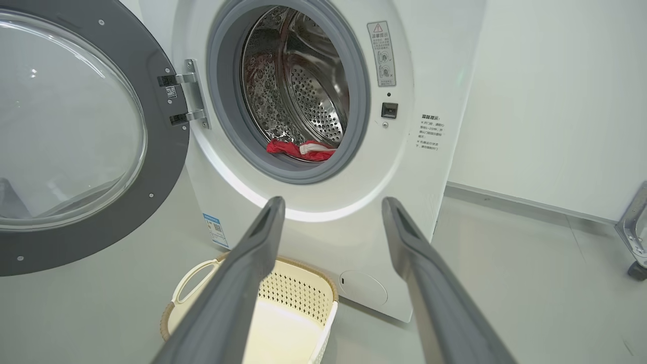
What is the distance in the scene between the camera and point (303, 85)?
0.77 metres

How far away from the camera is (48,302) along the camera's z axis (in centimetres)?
58.2

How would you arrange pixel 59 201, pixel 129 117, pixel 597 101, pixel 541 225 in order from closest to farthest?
1. pixel 59 201
2. pixel 129 117
3. pixel 597 101
4. pixel 541 225

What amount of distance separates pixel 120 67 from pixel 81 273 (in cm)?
63.7

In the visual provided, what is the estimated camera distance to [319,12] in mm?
316

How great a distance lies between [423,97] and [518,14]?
575 mm

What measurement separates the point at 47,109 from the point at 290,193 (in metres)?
0.37

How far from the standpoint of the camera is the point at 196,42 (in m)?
0.43

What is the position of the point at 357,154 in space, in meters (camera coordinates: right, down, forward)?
(0.055, -0.039, 0.395)

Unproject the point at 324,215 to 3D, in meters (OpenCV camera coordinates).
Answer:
(0.004, 0.069, 0.475)

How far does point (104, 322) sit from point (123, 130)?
1.523ft

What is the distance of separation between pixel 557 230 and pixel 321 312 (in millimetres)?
806

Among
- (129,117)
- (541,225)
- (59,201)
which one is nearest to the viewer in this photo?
(59,201)

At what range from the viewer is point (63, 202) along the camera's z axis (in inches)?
13.41

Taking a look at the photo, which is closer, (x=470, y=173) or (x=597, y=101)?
(x=597, y=101)

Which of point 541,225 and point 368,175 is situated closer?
point 368,175

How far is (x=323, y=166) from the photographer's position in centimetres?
42.9

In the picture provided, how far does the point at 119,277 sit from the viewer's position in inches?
25.55

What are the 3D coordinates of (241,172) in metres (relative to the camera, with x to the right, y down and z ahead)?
(-0.175, -0.016, 0.540)

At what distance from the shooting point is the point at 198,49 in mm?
440

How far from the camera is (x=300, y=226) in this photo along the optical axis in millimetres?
505

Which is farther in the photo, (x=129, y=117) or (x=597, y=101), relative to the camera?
(x=597, y=101)

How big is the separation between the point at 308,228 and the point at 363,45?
1.095 ft
